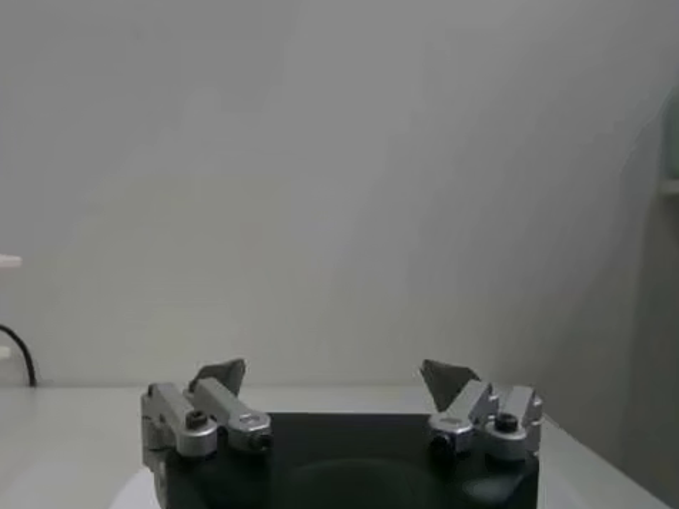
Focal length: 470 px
From the viewpoint of this photo, the spot at column 208, row 63 is 57.8 centimetres away.
The spot at column 517, row 327 has a depth from the camera of 62.8 centimetres.
The Euclidean distance from the spot at column 208, row 63 to the spot at column 111, row 350 measures 38.9 centimetres.
The 3D distance between the spot at column 508, row 220 and the spot at column 9, row 302 comes to 65.7 centimetres.
The straight-line distance between the spot at column 517, row 327 and the spot at column 74, row 307 is 58.0 centimetres.
